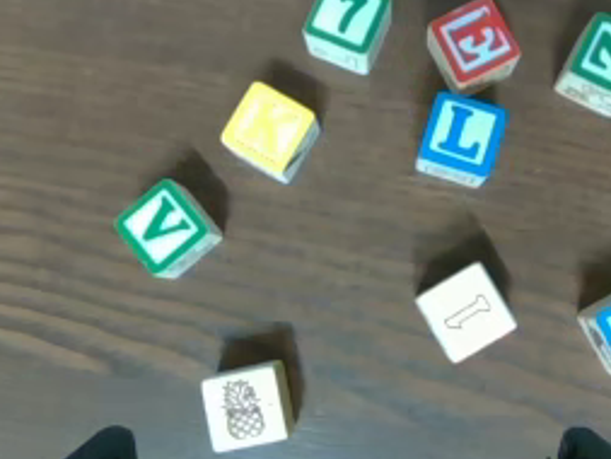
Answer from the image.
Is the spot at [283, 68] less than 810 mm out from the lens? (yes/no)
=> Yes.
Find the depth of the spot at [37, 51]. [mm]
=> About 374 mm.
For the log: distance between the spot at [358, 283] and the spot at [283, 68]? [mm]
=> About 104 mm.
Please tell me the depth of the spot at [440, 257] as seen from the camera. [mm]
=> About 346 mm.
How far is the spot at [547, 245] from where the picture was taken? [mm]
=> About 342 mm.
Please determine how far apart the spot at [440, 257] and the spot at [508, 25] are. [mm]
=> About 111 mm.
